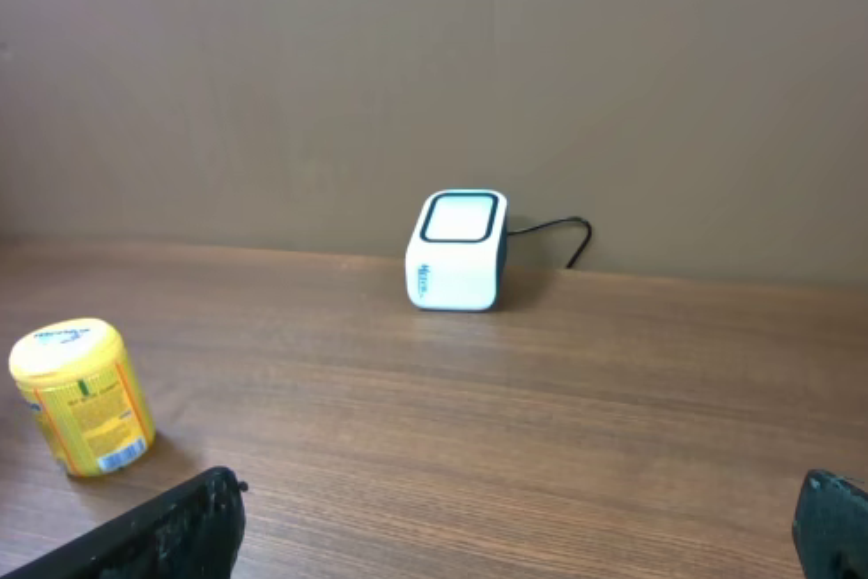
[request] length the yellow can please
Use millimeters. No need to be exact. Answer in JSON.
[reply] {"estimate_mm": 98}
[request] Camera-to-yellow can range? Use millimeters. No need to be exact. Answer in JSON.
[reply] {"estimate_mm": 336}
